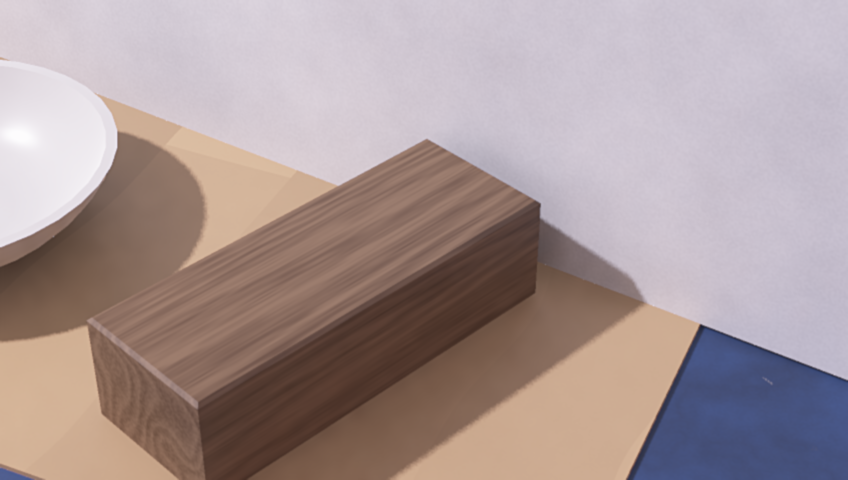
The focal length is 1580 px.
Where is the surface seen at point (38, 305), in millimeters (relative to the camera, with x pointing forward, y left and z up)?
(396, 97, -16)

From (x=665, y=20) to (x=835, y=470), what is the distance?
4.23 inches

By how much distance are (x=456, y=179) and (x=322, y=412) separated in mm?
70

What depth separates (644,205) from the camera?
0.382 metres

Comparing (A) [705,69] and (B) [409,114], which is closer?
(A) [705,69]

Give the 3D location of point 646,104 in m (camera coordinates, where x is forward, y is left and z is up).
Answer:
(0.366, -0.052, 0.031)

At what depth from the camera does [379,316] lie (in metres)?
0.355

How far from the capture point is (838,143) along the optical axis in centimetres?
34.3

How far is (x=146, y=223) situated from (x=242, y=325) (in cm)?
9.0

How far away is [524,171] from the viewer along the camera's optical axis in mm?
398

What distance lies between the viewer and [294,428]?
13.82 inches

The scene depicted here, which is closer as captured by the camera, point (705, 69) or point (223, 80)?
point (705, 69)

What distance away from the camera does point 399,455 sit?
354 millimetres

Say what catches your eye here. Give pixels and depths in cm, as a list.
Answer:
- block [313, 313]: 34.7 cm

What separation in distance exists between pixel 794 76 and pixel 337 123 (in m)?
0.134

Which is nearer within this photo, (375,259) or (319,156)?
(375,259)

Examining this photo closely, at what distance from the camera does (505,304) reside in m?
0.391

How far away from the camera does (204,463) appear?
13.13 inches
